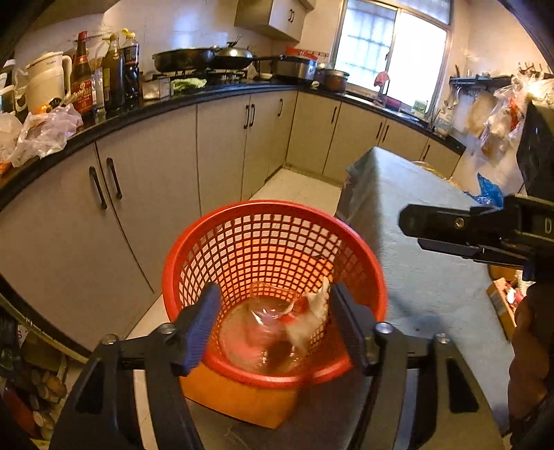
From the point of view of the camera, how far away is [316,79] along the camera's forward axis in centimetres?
164.4

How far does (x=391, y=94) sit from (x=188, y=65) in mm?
1927

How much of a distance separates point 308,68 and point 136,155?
151.6 centimetres

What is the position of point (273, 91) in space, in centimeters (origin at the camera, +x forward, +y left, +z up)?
(108.6, 1.3, 83.3)

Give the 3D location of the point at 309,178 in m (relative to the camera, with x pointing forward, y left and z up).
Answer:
(1.871, -0.306, 0.471)

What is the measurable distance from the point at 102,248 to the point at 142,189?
0.720ft

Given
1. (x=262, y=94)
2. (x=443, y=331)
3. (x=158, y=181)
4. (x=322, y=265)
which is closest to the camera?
(x=443, y=331)

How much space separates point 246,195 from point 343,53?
186.1 cm

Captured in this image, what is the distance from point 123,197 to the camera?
49.4cm

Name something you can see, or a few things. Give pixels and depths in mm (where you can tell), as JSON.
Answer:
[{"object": "red-and-white wrapper", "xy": [306, 317]}, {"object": "grey table", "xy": [415, 277], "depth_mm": 207}, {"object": "orange basket", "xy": [194, 238], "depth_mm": 210}, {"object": "window", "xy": [391, 52]}, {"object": "clear plastic cup", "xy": [258, 334]}, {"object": "blue bag", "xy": [488, 190]}]

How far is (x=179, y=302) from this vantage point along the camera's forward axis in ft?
0.518

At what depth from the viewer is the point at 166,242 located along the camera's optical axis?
0.771 metres

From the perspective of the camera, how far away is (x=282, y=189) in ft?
5.377

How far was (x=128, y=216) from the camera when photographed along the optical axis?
1.766 feet

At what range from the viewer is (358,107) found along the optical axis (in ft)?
4.416

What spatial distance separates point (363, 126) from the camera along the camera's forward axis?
1413 millimetres

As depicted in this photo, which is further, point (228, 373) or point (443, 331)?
point (443, 331)
